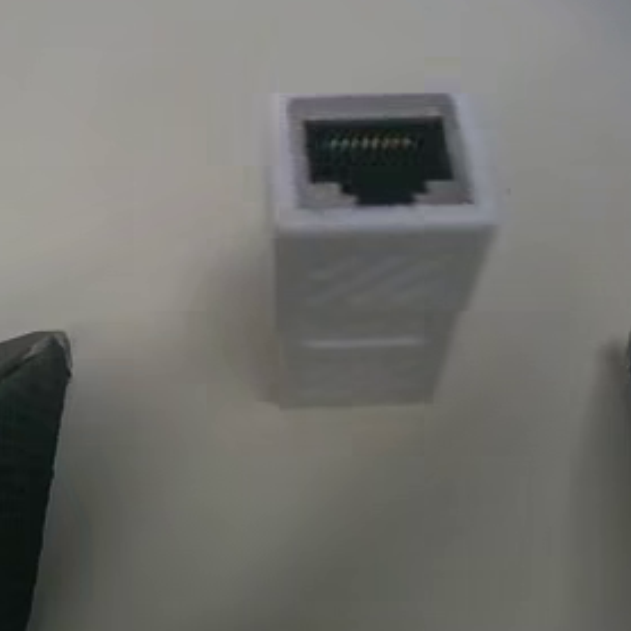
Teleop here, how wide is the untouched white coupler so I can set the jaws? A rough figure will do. approximately 20 mm
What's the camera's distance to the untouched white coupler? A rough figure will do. approximately 82 mm
